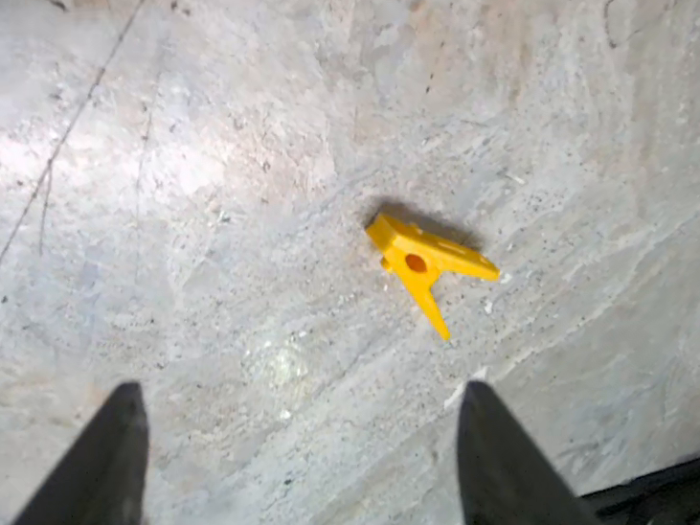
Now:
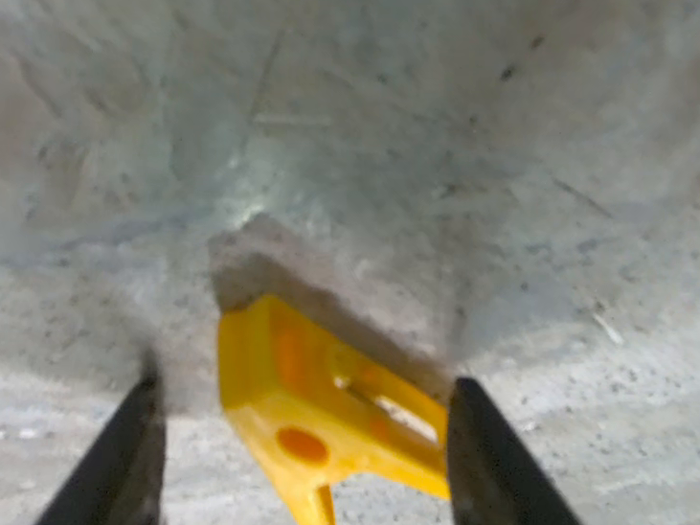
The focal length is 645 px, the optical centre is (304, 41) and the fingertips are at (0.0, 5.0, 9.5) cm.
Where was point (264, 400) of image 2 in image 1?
[393, 243]
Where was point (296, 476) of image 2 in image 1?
[418, 283]
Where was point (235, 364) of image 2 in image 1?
[379, 240]
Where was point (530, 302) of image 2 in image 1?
[477, 177]
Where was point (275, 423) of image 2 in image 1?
[401, 254]
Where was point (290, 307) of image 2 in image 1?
[390, 214]
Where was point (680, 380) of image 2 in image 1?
[561, 193]
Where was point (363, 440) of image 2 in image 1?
[438, 253]
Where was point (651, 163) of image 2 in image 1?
[490, 99]
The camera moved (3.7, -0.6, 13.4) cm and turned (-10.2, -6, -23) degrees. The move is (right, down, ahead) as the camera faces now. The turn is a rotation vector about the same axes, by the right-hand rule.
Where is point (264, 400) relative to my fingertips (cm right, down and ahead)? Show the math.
Match in image 1: (393, 243)
Lens distortion: small
With the camera's turn undone = (393, 243) rotated by (10.2, 6, 23) degrees = (394, 158)
Shift in y = 158 - 400 = -242 px
Pixels from centre = 158 - 41 = 117 px
Depth = (focal length · move down - pixels from centre · move ahead) / shift = (645 · (-0.6) - 117 · 13.4) / (-242) = (-387 - 1567.8) / (-242) = -1954.8 / (-242) = 8.1 cm
Right of the camera ≈ -0.5 cm
Down from the camera ≈ 4.2 cm
Offset = (right, down, depth) - fingertips = (-0.5, 4.2, 8.1) - (0.0, 5.0, 9.5) = (-0.5, -0.8, -1.4) cm
Between the fingers? maybe
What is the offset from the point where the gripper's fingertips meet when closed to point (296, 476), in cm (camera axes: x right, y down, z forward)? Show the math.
Match in image 1: (418, 283)
Lens distortion: small
With the camera's turn undone = (418, 283) rotated by (10.2, 6, 23) degrees = (401, 201)
Shift in y = 201 - 476 = -275 px
Pixels from centre = 201 - 41 = 160 px
Depth = (focal length · move down - pixels from centre · move ahead) / shift = (645 · (-0.6) - 160 · 13.4) / (-275) = (-387 - 2144) / (-275) = -2531 / (-275) = 9.2 cm
Right of the camera ≈ -0.1 cm
Down from the camera ≈ 5.8 cm
Offset = (right, down, depth) - fingertips = (-0.1, 5.8, 9.2) - (0.0, 5.0, 9.5) = (-0.1, 0.8, -0.3) cm
Between the fingers? yes
